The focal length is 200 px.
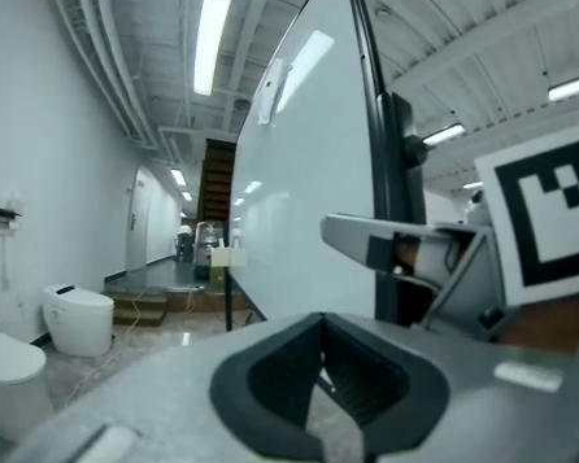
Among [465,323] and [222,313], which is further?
[222,313]

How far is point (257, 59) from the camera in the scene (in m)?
1.47

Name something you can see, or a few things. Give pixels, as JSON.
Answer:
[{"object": "whiteboard", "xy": [308, 149]}]

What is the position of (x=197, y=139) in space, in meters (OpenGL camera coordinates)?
(-1.502, 1.454, -2.854)

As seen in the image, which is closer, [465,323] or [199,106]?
[465,323]

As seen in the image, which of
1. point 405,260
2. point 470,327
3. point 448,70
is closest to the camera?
point 470,327

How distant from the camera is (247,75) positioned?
1691 mm

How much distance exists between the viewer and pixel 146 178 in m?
3.26

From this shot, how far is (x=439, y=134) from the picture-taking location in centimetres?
183.8

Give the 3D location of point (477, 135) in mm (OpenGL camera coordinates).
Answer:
(2844, 1456, -1991)

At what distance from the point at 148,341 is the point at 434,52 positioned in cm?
365.2

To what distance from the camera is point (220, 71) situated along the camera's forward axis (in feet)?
5.31

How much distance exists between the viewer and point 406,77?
4.536 ft

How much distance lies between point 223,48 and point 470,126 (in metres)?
3.28

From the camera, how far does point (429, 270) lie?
0.288ft

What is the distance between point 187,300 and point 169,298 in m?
0.23

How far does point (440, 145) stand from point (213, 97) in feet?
11.75

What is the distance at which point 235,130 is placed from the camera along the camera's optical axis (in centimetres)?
264.1
